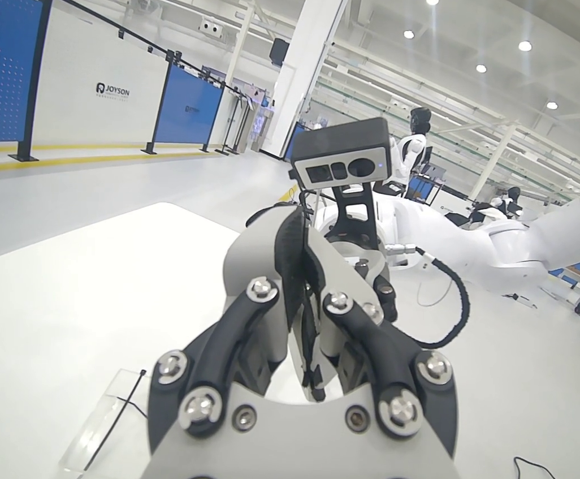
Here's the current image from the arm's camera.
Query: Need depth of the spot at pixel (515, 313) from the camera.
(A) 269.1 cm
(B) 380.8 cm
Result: (A) 269.1 cm
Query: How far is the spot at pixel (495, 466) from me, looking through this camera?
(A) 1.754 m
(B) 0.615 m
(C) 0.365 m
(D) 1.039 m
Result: (D) 1.039 m
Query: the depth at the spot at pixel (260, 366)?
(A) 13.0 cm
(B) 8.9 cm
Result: (B) 8.9 cm
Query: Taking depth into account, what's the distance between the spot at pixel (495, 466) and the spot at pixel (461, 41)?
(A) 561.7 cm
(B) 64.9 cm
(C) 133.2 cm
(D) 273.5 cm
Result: (A) 561.7 cm
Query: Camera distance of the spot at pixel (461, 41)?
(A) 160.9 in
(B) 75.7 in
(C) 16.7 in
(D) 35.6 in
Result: (A) 160.9 in
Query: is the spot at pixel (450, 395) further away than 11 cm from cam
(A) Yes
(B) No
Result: (B) No
